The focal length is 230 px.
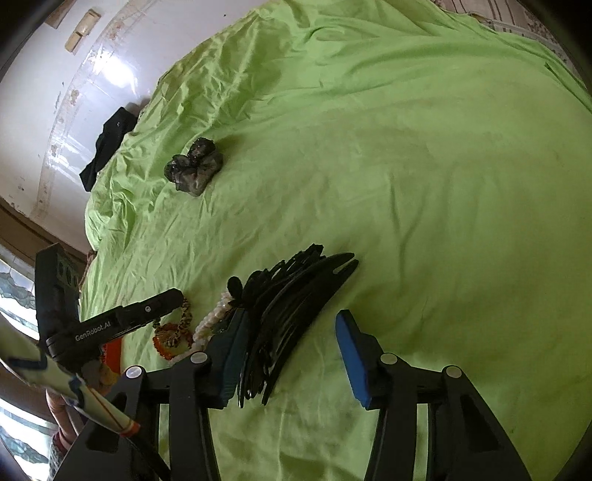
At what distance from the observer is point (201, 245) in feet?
0.80

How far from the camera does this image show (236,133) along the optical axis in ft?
1.05

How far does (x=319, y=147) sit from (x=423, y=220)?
133 mm

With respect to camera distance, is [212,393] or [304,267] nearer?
[212,393]

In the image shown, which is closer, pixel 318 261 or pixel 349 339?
pixel 349 339

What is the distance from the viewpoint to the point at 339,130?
19.8 cm

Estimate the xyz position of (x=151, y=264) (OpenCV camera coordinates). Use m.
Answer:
(-0.226, 0.015, 0.315)

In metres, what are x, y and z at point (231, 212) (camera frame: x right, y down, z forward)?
(-0.067, -0.047, 0.241)

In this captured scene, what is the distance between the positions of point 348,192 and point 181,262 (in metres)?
0.21

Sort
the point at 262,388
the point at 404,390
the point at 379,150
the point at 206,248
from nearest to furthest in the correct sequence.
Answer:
the point at 404,390 → the point at 262,388 → the point at 379,150 → the point at 206,248

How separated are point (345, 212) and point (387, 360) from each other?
0.11 m

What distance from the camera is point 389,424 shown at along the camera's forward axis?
44mm

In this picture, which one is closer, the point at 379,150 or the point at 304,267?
the point at 304,267

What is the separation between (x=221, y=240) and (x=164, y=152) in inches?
11.66

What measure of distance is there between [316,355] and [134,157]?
1.782 ft

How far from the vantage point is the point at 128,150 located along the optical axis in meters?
0.39

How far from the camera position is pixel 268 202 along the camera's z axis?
8.40 inches

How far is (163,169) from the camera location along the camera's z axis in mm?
396

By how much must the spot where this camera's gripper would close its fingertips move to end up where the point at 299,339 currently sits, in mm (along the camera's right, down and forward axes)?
(3, 15, 3)

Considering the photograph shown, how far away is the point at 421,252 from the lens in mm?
111

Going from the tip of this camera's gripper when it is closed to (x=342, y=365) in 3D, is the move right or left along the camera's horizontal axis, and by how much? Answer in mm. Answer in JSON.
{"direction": "right", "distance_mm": 27}

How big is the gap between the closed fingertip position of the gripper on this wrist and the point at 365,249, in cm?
5.9

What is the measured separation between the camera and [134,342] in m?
0.26

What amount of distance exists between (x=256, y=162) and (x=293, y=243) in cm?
14.3

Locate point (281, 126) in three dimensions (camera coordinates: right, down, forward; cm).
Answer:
(-1.5, -17.1, 26.8)

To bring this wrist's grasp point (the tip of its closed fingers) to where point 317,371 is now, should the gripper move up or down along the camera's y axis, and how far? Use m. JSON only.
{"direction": "down", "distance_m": 0.031}

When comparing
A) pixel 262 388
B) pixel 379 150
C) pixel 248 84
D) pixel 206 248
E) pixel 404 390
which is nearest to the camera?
pixel 404 390
